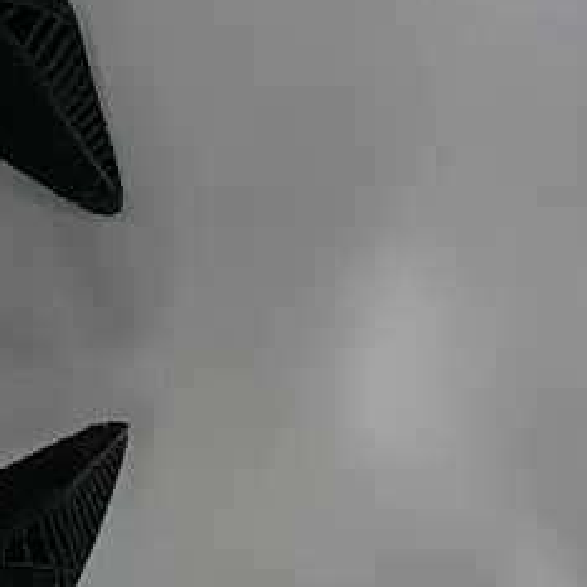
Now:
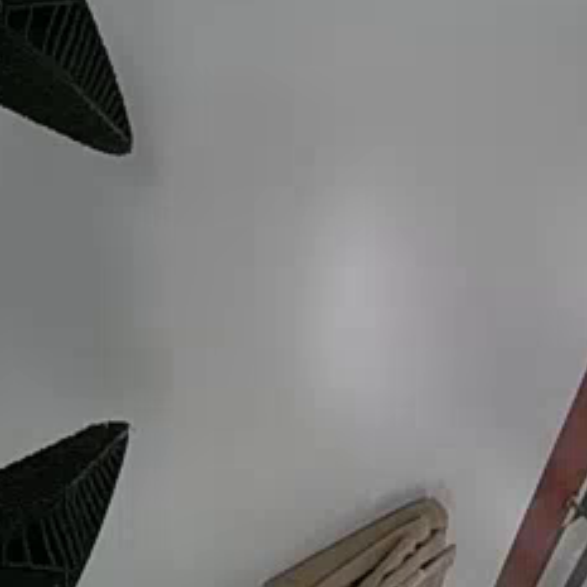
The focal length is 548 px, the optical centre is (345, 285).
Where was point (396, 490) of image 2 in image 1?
out of view
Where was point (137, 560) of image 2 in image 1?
out of view
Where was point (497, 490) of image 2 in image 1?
out of view
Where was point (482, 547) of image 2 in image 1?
out of view
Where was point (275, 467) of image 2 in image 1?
out of view
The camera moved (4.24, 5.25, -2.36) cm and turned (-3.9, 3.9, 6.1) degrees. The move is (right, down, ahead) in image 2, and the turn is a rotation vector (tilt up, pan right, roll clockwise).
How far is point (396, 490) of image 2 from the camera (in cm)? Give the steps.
Match in image 1: out of view, so can't triangulate
Depth by eye ≈ 46.6 cm
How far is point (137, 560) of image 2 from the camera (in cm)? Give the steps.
Match in image 1: out of view, so can't triangulate
Depth by eye ≈ 33.5 cm
